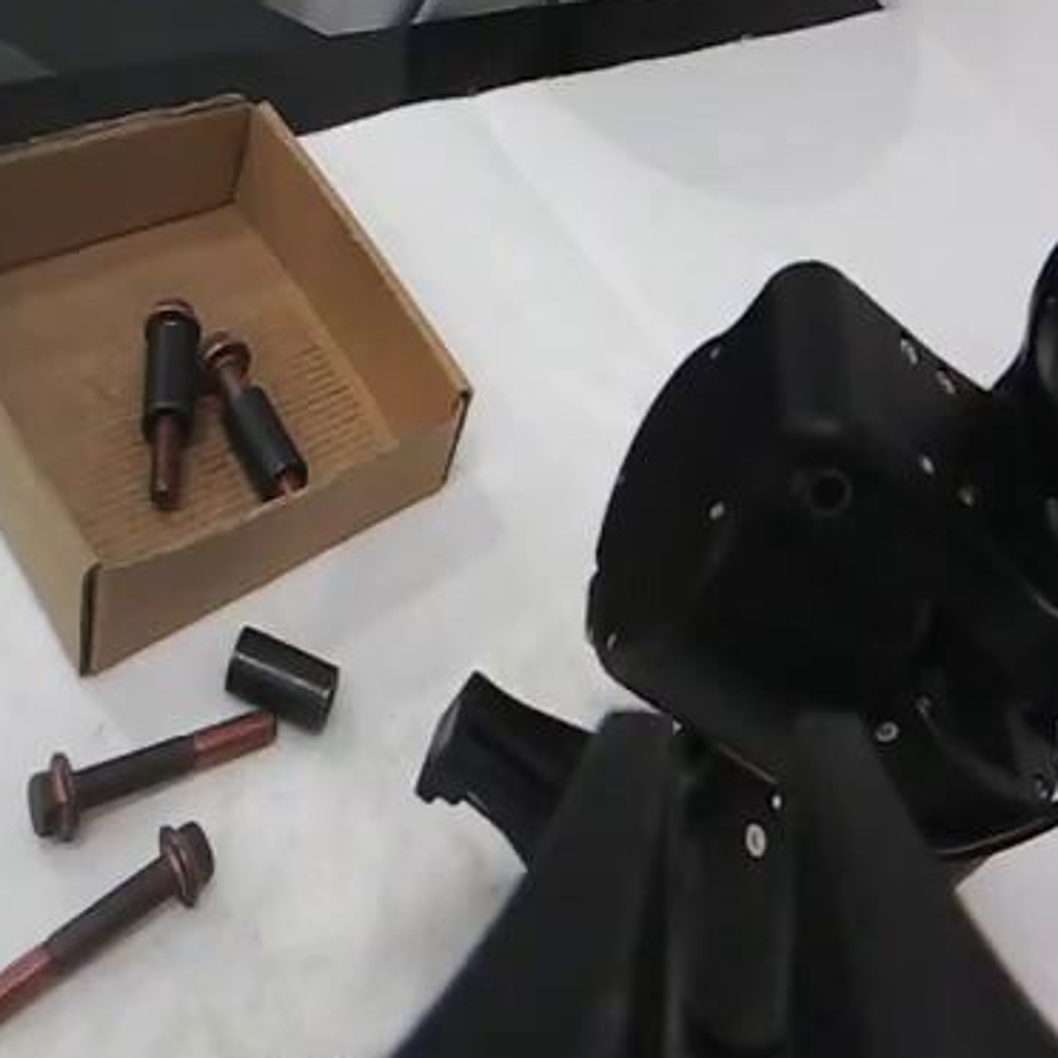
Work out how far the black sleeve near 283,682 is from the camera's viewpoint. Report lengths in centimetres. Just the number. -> 40.3
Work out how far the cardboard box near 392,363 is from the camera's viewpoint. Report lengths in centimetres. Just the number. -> 49.5
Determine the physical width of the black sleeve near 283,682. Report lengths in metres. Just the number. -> 0.019
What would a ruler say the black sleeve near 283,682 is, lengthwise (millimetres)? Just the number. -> 31
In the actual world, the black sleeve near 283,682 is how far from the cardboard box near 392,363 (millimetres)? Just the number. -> 132
